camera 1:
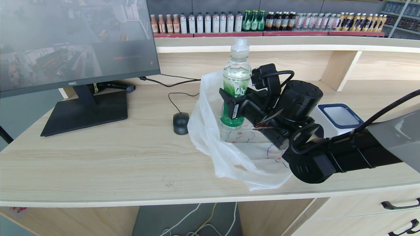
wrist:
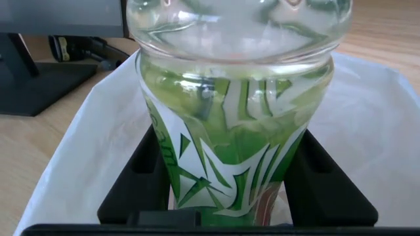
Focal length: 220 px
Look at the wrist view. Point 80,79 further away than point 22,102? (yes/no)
Yes
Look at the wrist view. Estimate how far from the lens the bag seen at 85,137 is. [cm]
12.3cm
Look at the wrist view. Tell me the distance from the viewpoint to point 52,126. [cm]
30.0cm
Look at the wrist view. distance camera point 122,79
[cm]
14.0cm
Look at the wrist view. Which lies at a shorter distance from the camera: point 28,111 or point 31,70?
Point 28,111
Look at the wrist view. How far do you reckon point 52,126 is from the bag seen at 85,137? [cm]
23.1cm
